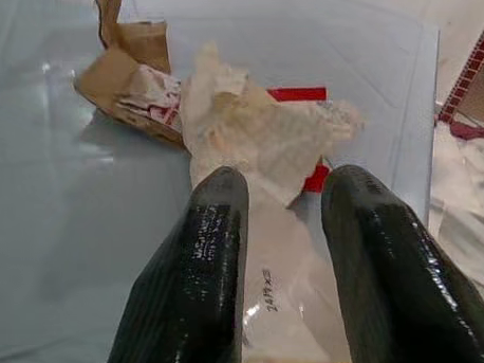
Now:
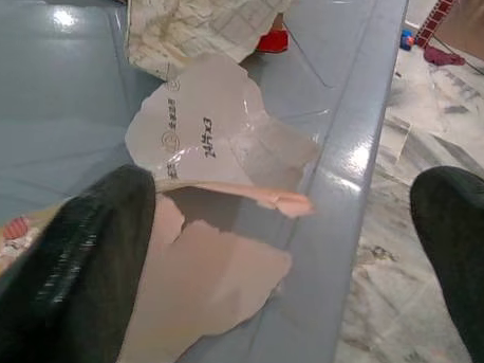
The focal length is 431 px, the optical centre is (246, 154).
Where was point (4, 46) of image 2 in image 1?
[83, 206]
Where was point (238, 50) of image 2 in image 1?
[286, 193]
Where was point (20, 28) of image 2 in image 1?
[95, 186]
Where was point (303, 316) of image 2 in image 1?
out of view
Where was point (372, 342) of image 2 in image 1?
out of view
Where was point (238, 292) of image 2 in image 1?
out of view
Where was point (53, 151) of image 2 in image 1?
hidden
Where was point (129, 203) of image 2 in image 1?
on the gripper
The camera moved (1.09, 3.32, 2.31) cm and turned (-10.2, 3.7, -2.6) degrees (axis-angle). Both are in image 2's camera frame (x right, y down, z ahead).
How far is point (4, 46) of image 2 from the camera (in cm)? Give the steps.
Same point in image 1: (83, 206)
Lens distortion: small
Without the rotation = (83, 206) rotated by (10.2, -3.7, 2.6) degrees = (51, 121)
Parallax in y = 121 - 46 = 75 px
Pixels from centre = 121 - 154 = -33 px
Depth = (focal length * move down - pixels from centre * move ahead) / parallax = (431 * 3.32 - (-33) * 2.31) / 75 = (1430.92 - (-76.23)) / 75 = 1507.15 / 75 = 20.1 cm
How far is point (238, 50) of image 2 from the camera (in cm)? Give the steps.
Same point in image 1: (286, 193)
Lens distortion: small
Without the rotation = (286, 193) rotated by (10.2, -3.7, 2.6) degrees = (258, 117)
Parallax in y = 117 - 50 = 67 px
Pixels from centre = 117 - 154 = -37 px
Depth = (focal length * move down - pixels from centre * move ahead) / parallax = (431 * 3.32 - (-37) * 2.31) / 67 = (1430.92 - (-85.47)) / 67 = 1516.39 / 67 = 22.6 cm
